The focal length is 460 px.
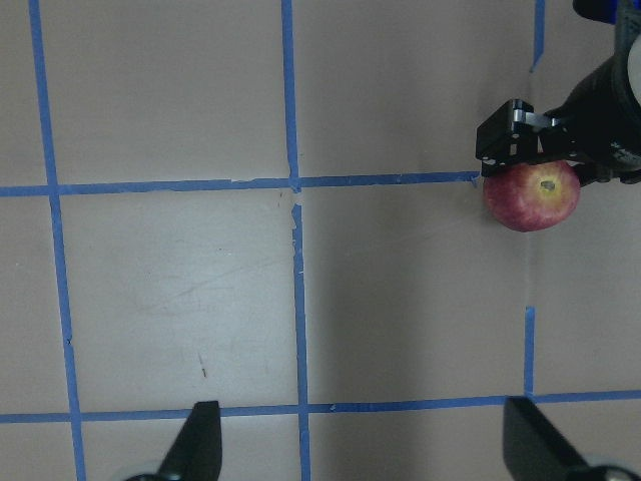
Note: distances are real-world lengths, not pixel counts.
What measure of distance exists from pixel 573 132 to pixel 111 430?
1.682 ft

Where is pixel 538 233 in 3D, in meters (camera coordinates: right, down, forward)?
(0.218, -0.009, 0.471)

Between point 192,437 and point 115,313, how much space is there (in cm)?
39.5

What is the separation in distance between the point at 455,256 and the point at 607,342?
18.9 centimetres

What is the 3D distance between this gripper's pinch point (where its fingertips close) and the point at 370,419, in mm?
361

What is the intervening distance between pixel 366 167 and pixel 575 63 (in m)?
0.226

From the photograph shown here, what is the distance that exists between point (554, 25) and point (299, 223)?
311 mm

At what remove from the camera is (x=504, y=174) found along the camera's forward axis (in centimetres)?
41.1

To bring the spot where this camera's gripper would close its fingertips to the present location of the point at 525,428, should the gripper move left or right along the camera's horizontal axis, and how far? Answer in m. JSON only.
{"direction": "right", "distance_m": 0.043}

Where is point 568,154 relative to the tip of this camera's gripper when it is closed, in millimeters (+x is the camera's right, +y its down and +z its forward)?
(168, -122, 182)

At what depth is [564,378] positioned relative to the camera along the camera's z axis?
0.493m

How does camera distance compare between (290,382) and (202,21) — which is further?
(290,382)

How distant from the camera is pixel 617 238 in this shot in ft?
1.553

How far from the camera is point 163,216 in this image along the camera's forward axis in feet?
1.520

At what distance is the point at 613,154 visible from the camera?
0.999 ft

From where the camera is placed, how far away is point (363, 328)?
48.1 cm

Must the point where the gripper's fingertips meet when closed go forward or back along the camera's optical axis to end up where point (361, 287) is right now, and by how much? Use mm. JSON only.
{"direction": "forward", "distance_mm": 315}

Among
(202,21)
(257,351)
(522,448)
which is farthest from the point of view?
(257,351)

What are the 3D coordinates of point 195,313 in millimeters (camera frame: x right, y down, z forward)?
(-131, 73, 477)

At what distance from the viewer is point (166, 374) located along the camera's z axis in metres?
0.485

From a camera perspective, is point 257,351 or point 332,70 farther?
point 257,351

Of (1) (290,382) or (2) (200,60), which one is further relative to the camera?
(1) (290,382)

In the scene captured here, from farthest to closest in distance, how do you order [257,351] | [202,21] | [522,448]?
[257,351]
[202,21]
[522,448]

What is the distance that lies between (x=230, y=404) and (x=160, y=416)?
75 mm

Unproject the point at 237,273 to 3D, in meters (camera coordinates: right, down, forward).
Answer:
(-0.087, 0.031, 0.472)

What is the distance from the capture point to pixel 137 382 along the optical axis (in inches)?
19.09

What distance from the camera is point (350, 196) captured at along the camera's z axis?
463 millimetres
